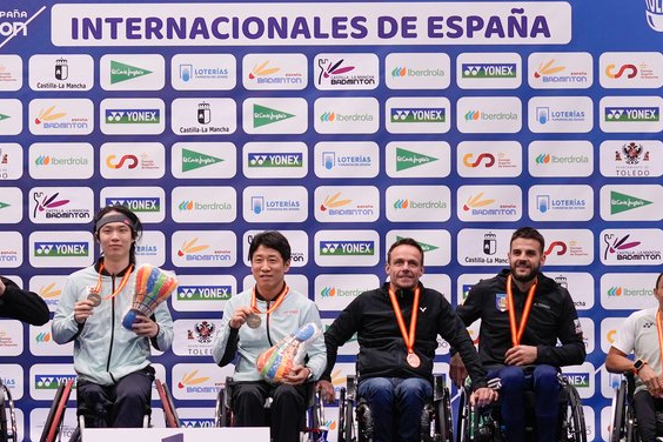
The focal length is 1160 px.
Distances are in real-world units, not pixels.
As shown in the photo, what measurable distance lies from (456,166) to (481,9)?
0.86 metres

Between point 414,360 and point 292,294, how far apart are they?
61 centimetres

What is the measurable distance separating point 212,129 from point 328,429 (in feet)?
5.66

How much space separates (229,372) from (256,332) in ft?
4.52

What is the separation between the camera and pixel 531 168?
6298 mm

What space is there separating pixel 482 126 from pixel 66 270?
2380 millimetres

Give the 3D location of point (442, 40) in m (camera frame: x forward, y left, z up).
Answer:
(6.33, -0.60, 0.97)

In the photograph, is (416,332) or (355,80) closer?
(416,332)

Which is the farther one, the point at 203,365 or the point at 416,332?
the point at 203,365

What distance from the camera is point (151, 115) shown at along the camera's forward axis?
627 centimetres

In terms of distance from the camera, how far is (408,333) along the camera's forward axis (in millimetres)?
4949

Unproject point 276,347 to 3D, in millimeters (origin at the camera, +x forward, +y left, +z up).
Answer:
(4698, 223, -515)

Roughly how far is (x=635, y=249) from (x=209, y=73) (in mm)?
2490

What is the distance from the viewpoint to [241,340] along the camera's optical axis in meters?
4.90

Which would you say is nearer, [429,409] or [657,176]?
[429,409]

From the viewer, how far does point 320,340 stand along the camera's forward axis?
15.9 ft

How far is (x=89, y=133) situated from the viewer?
20.5 ft

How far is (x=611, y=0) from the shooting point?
6.39m

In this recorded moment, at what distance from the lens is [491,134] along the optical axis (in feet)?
20.7

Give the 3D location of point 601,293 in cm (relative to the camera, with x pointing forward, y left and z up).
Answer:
(630, -146, -39)

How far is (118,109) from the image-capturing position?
625 centimetres
